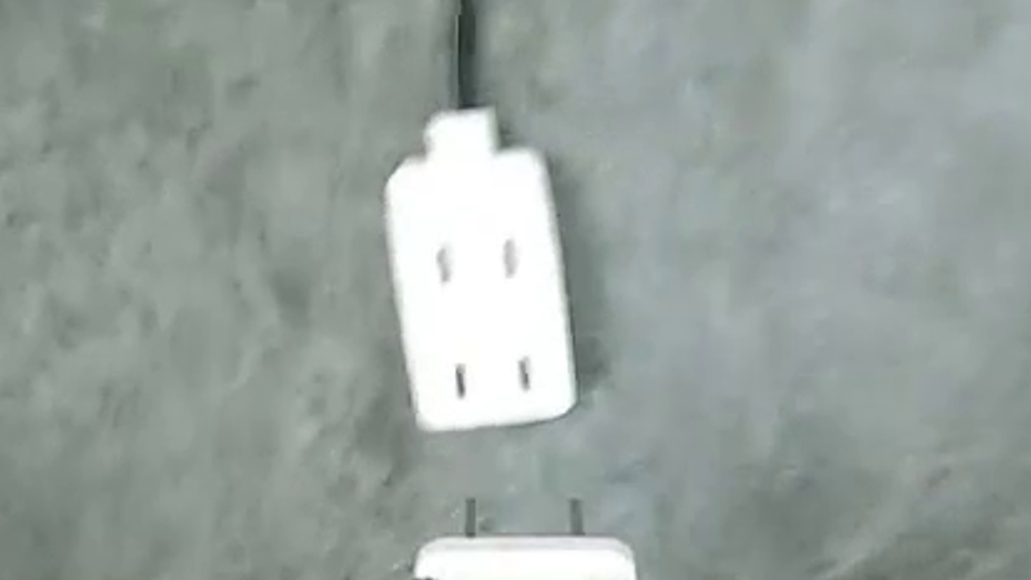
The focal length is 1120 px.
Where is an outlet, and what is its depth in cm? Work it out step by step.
Pixel: (481, 302)
Edge pixels: (458, 114), (497, 425)
Span in pixels = sqrt((497 - 458)^2 + (425 - 114)^2) = 313 px
True span: about 5.7 cm
Distance from the camera = focal length * true span / span in pixels = 1120 * 5.7 / 313 = 20.4 cm
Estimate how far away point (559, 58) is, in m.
0.211
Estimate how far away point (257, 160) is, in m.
0.211
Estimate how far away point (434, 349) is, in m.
0.207
